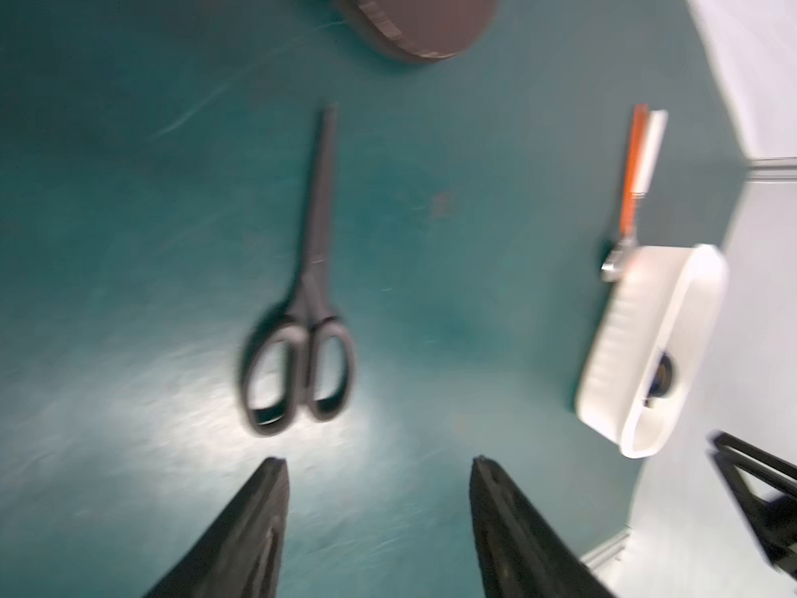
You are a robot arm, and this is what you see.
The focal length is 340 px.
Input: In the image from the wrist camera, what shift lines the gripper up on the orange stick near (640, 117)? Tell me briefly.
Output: Shift 27.3 cm to the right and 8.1 cm up.
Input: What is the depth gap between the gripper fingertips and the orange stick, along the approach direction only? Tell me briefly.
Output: Estimated 32.8 cm.
